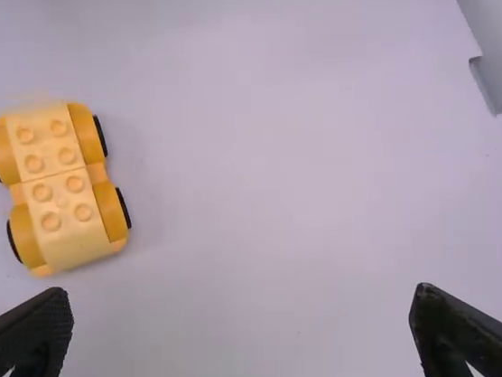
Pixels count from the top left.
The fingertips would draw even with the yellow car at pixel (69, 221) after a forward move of 8.3 cm.
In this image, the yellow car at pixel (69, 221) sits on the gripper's left.
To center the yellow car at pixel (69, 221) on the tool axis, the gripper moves 8.8 cm left and 2.8 cm down.
